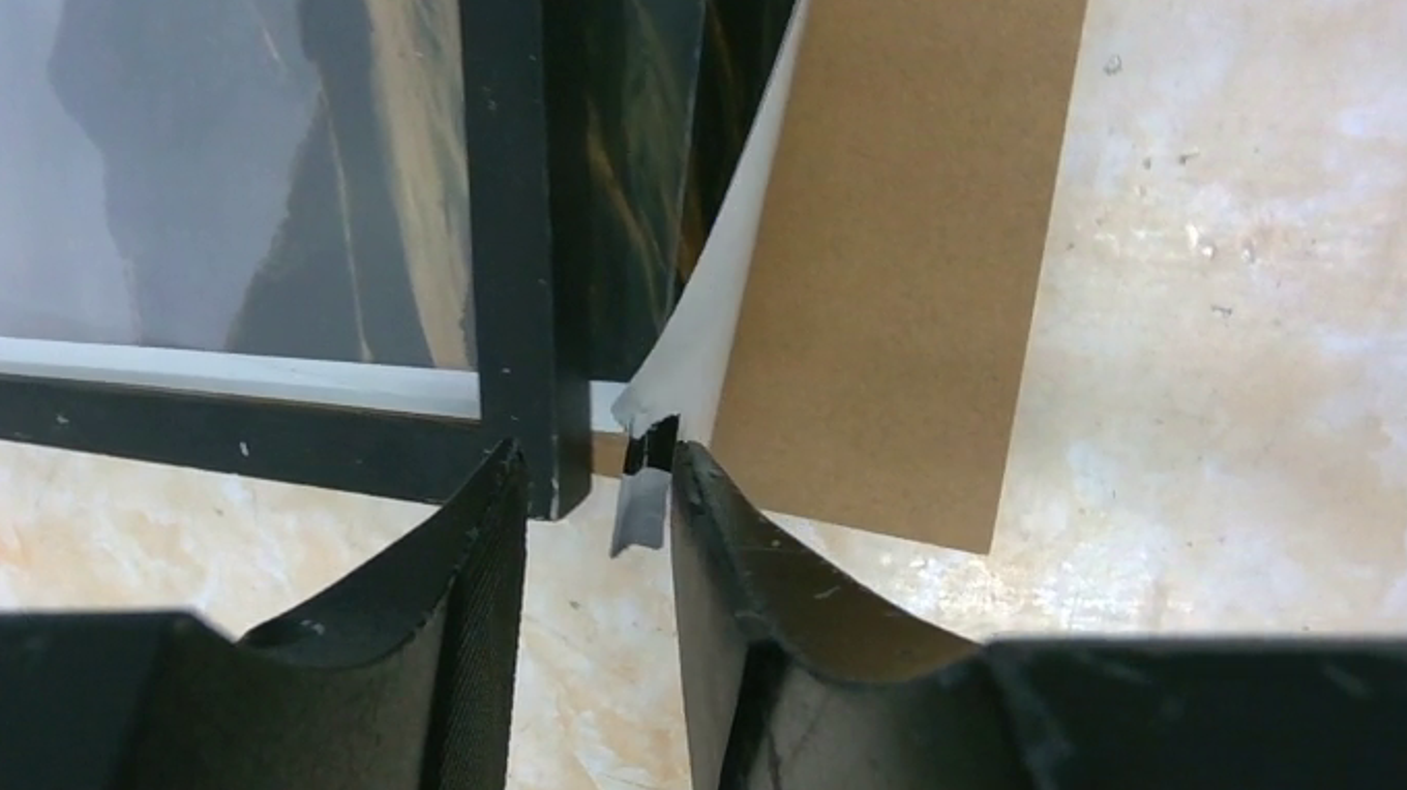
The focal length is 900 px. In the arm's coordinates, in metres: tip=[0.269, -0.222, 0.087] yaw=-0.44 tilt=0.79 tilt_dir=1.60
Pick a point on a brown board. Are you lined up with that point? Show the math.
Brown board: pixel (861, 433)
Spot straight below the gripper: (703, 395)
Gap right in the picture ≈ 0.032 m
Gap up in the picture ≈ -0.008 m
Picture right, in the arm's axes = (cos(yaw), sin(yaw)) = (cos(-0.44), sin(-0.44)) = (0.905, -0.426)
Picture up, in the arm's axes = (-sin(yaw), cos(yaw)) = (0.426, 0.905)
Move = gap right * picture right + gap up * picture up = 0.032 * (0.905, -0.426) + (-0.008) * (0.426, 0.905) = (0.026, -0.021) m
Target = tip + move = (0.269, -0.222) + (0.026, -0.021) = (0.295, -0.243) m
Length of the move = sqrt(0.026^2 + (-0.021)^2) = 0.033 m
Lined up (within 0.02 m)? 0.033 >= 0.02, so no
